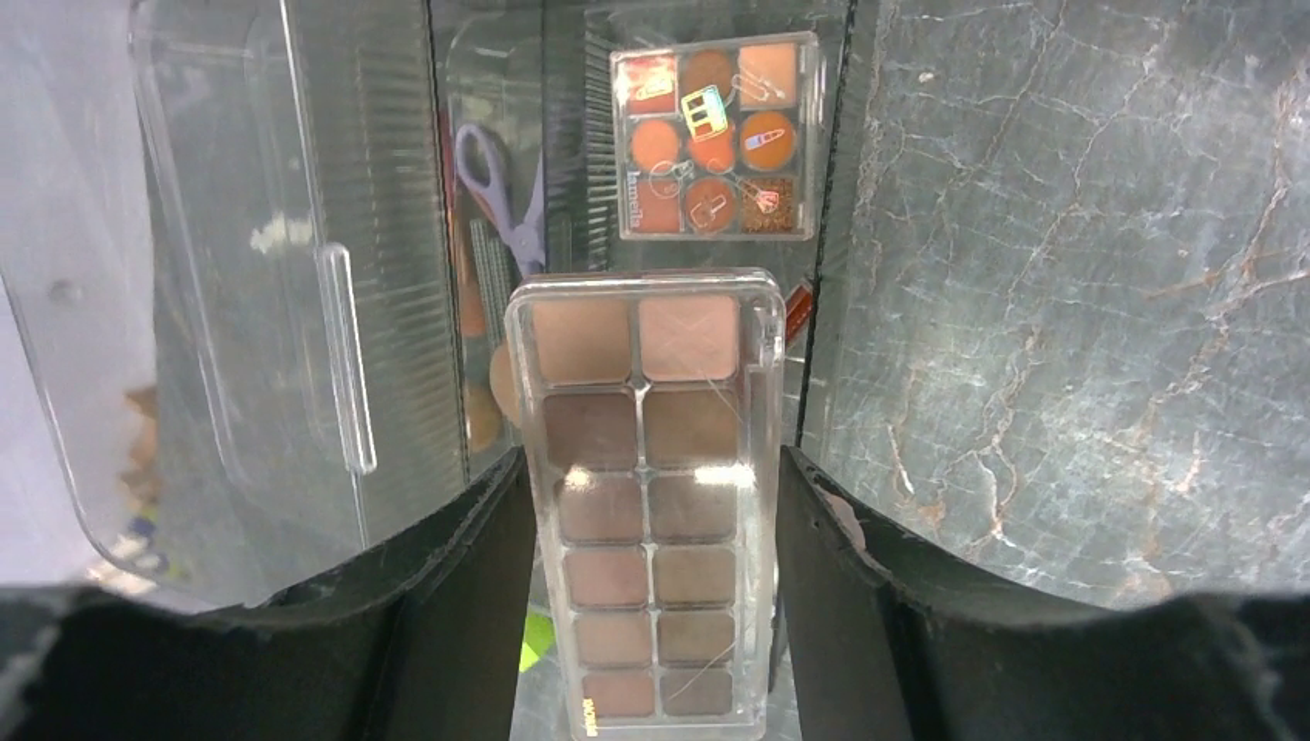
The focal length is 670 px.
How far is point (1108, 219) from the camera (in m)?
0.234
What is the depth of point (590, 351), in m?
0.128
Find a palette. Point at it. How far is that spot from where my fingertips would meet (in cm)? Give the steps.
Where the fingertips would meet: pixel (656, 456), depth ≈ 14.9 cm
Palette: pixel (716, 99), depth ≈ 22.5 cm
Ahead = object depth − fingertip depth = 22.5 − 14.9 = 7.6 cm
Right of the fingertips ≈ 1.9 cm
Down from the fingertips ≈ -11.1 cm
Distance = √(ahead² + right² + down²) = √(7.6² + 1.9² + (-11.1)²) = 13.6 cm
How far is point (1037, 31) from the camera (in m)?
0.228
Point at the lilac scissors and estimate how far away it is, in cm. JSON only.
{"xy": [521, 235], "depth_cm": 32.0}
